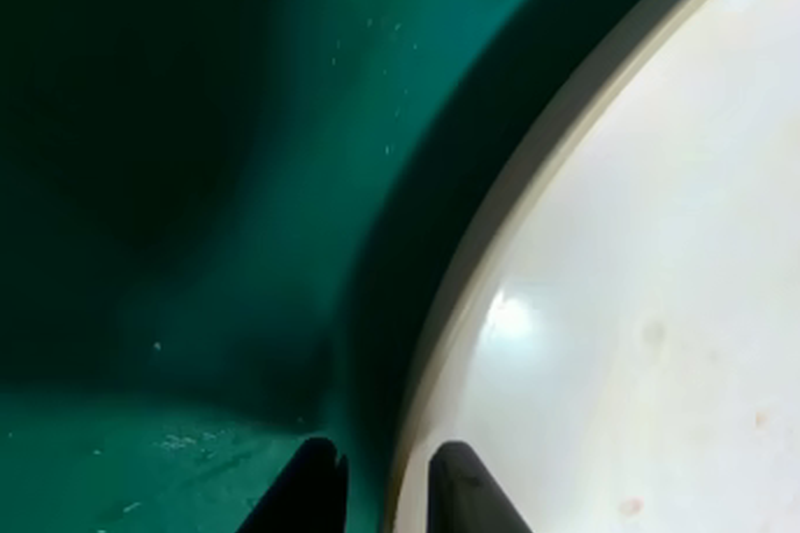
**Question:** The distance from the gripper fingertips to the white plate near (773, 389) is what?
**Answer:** ~2.6 inches.

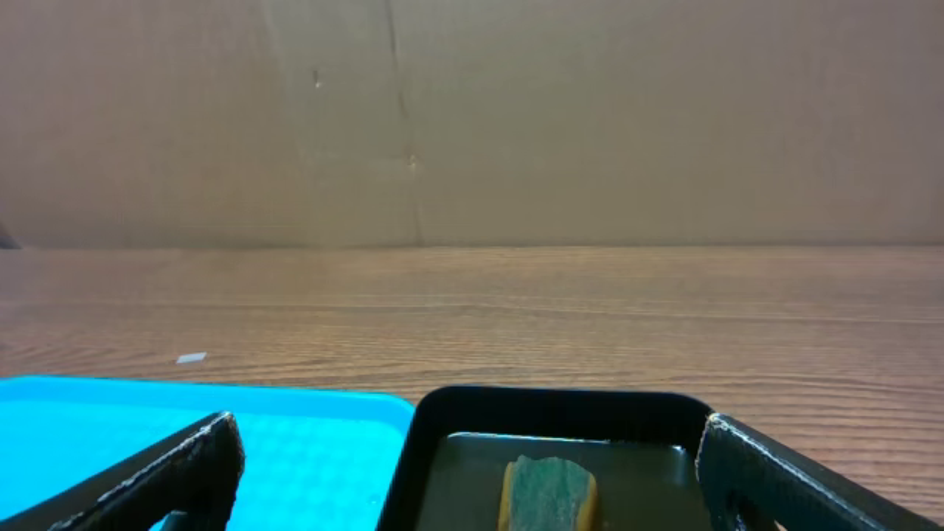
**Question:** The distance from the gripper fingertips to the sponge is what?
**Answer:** ~7.6 inches.

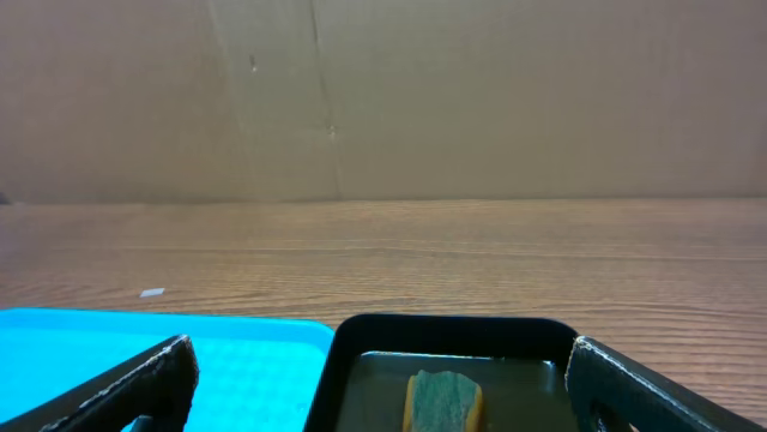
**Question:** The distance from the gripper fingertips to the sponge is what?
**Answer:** ~7.6 inches.

